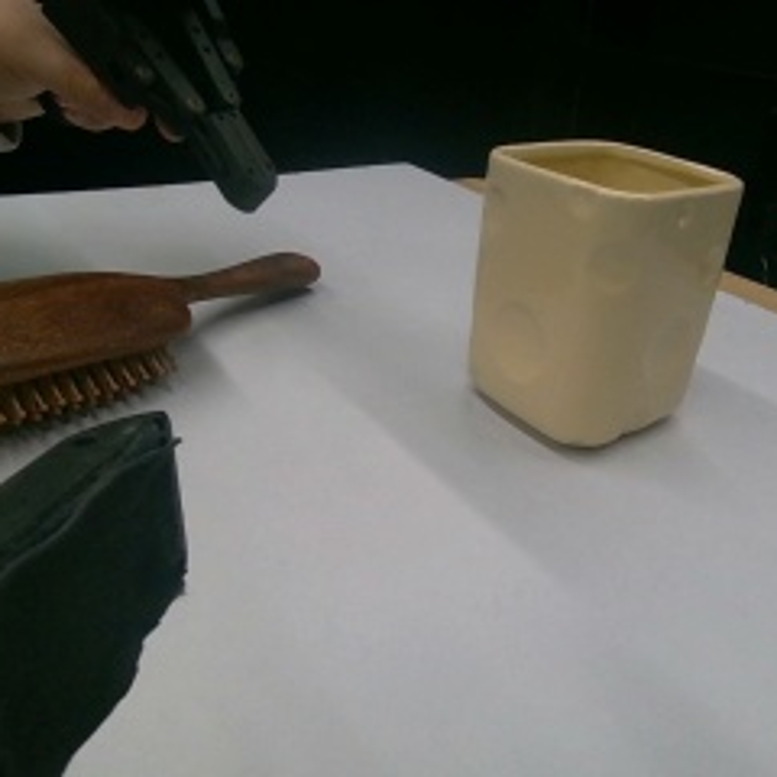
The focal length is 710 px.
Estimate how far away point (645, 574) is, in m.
0.238
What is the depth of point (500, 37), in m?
1.289
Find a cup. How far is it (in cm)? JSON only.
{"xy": [607, 215], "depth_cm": 24.0}
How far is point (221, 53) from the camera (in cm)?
33.7
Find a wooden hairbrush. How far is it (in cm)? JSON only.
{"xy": [11, 351], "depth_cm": 25.8}
